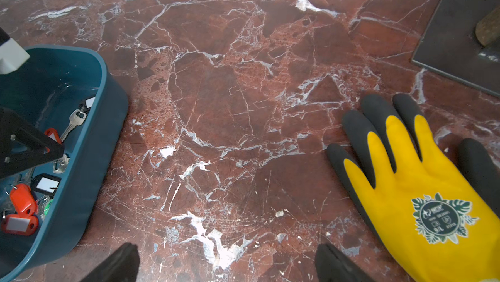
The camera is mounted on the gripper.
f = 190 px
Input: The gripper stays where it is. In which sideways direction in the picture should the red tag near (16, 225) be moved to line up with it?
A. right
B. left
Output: A.
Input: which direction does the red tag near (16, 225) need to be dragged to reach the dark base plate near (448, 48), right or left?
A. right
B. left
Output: A.
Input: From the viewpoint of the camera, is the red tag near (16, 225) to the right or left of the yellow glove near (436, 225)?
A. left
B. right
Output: A.
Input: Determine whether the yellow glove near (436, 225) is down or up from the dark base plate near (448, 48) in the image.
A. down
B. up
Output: A.
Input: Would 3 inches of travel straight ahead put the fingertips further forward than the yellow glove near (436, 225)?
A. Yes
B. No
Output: A.
